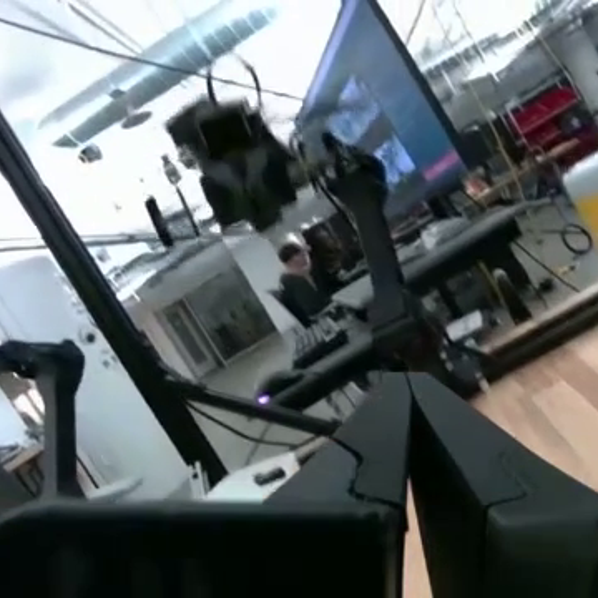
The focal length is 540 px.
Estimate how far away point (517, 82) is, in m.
5.401
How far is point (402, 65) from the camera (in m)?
1.030
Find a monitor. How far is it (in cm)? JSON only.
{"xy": [372, 102], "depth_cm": 120.1}
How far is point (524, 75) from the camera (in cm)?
539.1
